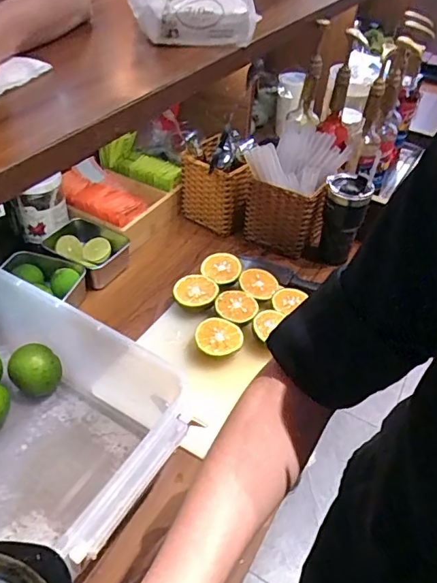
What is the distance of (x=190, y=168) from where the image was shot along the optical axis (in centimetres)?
89.7

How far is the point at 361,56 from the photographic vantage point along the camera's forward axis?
4.528ft

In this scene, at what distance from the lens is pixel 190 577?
0.281 meters

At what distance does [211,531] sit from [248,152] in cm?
69.1

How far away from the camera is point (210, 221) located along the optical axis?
0.942m

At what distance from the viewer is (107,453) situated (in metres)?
0.607

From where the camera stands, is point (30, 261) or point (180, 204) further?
point (180, 204)

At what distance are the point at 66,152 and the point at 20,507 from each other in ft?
1.332

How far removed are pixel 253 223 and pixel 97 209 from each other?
289mm

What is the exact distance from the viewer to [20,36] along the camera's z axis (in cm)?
67.5

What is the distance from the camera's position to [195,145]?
900mm

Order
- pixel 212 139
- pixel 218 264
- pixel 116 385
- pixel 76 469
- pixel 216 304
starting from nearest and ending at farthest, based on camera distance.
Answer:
1. pixel 76 469
2. pixel 116 385
3. pixel 216 304
4. pixel 218 264
5. pixel 212 139

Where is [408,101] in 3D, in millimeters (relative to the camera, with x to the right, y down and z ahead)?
(482, -482, 1220)

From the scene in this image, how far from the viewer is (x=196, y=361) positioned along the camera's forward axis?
2.340 ft

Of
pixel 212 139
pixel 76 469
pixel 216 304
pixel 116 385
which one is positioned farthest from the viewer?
pixel 212 139

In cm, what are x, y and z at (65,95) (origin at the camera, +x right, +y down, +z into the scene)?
(-18.8, -23.9, 58.6)

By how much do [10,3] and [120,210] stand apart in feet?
1.114

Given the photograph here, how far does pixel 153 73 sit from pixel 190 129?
11.10 inches

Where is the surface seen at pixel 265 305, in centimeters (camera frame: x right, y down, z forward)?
(7.5, 2.2, 76.7)

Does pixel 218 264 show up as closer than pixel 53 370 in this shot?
No

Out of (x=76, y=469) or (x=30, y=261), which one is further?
(x=30, y=261)

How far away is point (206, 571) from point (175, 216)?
0.770m

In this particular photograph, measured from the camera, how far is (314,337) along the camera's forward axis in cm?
32.9
